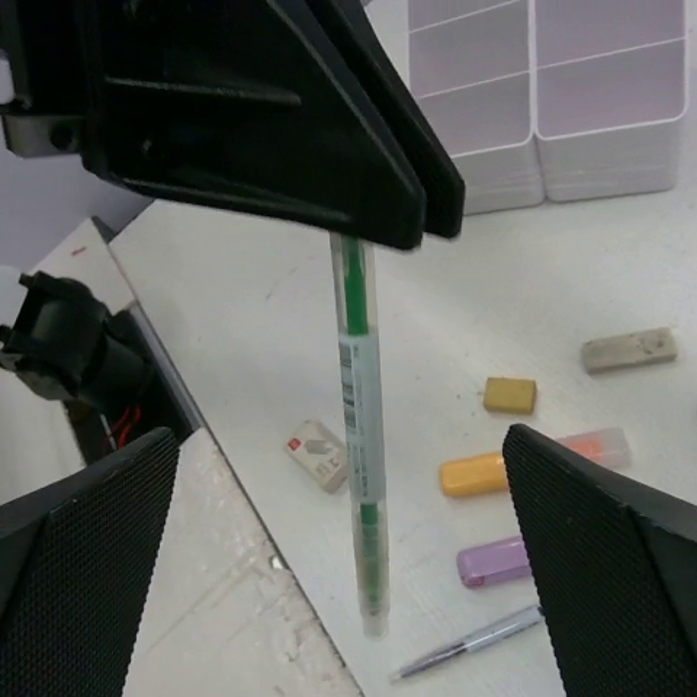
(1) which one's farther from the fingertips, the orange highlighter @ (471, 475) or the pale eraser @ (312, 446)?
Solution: the pale eraser
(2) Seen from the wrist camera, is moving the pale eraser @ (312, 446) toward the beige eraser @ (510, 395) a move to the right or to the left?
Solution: right
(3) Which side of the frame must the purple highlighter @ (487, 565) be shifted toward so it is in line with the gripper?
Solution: left
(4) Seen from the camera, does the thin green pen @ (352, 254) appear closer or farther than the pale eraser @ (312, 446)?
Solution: closer
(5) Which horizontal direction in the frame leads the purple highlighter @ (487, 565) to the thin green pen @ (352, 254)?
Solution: left
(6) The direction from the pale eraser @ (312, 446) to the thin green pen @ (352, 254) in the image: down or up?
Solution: up
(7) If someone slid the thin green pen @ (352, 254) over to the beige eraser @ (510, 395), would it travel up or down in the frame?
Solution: down
